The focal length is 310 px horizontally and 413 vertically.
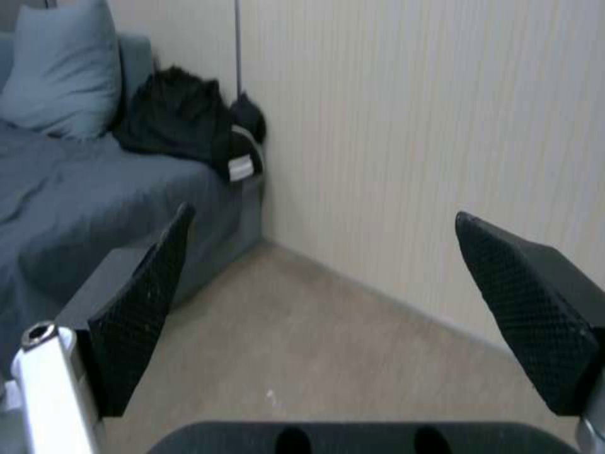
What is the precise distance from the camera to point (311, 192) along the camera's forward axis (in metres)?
0.966

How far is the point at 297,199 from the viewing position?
1.004 m

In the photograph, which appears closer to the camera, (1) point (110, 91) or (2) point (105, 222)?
(2) point (105, 222)

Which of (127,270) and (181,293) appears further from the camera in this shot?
(181,293)

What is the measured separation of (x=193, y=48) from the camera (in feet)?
3.666

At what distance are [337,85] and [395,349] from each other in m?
0.529

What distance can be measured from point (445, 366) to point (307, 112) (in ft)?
2.019

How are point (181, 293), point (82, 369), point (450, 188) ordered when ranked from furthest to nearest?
point (181, 293)
point (450, 188)
point (82, 369)

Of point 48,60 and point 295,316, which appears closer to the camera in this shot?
point 295,316

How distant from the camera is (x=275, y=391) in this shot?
648 mm

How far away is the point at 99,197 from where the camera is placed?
25.64 inches

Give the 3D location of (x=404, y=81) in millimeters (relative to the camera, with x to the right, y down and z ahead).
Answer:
(236, -260, 729)

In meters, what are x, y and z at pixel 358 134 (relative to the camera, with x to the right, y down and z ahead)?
(0.143, -0.188, 0.828)

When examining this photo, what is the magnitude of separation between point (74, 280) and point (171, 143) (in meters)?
0.411

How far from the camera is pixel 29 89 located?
1093 mm

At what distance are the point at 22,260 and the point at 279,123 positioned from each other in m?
0.673

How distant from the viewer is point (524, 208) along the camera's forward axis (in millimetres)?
643

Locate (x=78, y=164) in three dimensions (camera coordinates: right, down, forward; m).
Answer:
(-0.596, -0.127, 0.808)

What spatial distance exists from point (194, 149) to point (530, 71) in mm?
796

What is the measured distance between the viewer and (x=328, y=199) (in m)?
0.932

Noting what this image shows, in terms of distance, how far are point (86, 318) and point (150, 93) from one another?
1154 mm

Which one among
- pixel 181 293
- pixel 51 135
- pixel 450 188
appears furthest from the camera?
pixel 51 135

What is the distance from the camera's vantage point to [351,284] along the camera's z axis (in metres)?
0.934
